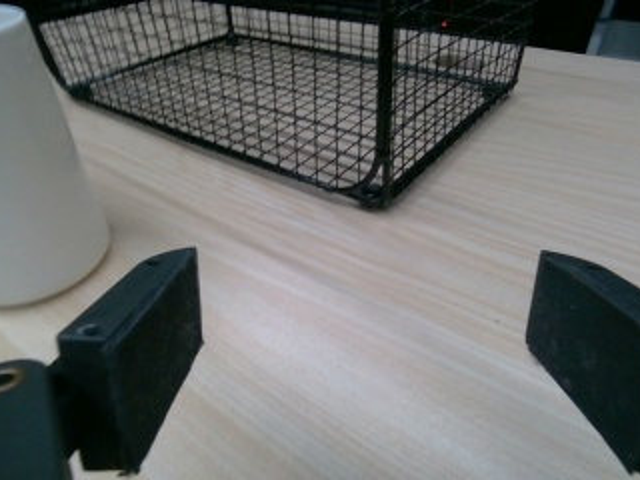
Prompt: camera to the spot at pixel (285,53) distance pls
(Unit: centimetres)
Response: 44 cm.

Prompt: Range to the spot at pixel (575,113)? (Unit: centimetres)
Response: Its depth is about 31 cm.

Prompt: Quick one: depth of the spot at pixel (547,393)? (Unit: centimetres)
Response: The depth is 15 cm.

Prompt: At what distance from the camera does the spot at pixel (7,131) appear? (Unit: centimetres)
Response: Maybe 15 cm.

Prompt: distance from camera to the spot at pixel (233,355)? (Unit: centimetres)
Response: The spot at pixel (233,355) sits about 16 cm away.

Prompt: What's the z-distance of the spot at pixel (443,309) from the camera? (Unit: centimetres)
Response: The camera is 18 cm from the spot at pixel (443,309).

